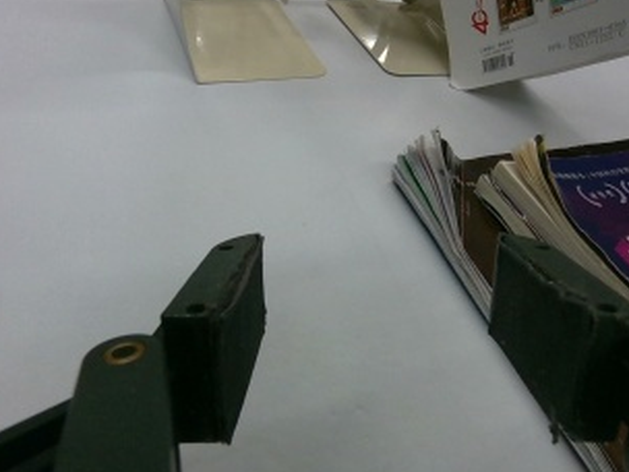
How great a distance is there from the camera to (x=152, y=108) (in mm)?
244

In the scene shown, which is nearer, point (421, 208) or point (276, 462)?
point (276, 462)

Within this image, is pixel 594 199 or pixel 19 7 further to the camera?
pixel 19 7

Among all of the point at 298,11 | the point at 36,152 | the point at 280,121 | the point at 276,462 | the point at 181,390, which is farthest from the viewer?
the point at 298,11

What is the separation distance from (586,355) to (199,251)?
143 millimetres

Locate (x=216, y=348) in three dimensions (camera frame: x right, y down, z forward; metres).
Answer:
(-0.015, 0.017, 0.070)

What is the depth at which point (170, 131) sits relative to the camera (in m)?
0.231

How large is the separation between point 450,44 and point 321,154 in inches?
6.14

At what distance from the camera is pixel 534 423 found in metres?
0.145

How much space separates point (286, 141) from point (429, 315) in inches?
4.70

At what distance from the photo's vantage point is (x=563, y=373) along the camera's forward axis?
7.2cm

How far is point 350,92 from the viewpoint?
0.282 m

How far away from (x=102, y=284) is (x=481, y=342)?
139mm

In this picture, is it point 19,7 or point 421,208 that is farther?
point 19,7

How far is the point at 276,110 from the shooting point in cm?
25.7

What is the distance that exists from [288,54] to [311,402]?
241 mm

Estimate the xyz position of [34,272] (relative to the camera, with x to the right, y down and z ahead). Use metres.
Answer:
(-0.098, 0.013, 0.163)

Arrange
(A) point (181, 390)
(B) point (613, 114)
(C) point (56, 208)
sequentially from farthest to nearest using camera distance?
(B) point (613, 114)
(C) point (56, 208)
(A) point (181, 390)

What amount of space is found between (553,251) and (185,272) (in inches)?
5.02

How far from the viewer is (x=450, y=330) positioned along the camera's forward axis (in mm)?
167

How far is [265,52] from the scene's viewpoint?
30.3 centimetres

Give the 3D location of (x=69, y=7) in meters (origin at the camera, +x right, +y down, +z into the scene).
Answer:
(-0.168, -0.157, 0.317)

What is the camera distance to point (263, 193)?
20.7 centimetres
